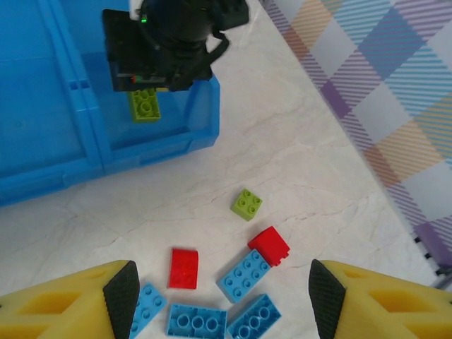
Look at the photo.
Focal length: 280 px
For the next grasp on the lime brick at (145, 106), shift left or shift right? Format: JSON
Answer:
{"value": "left"}
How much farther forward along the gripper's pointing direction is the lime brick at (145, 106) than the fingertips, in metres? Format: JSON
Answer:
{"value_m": 0.281}
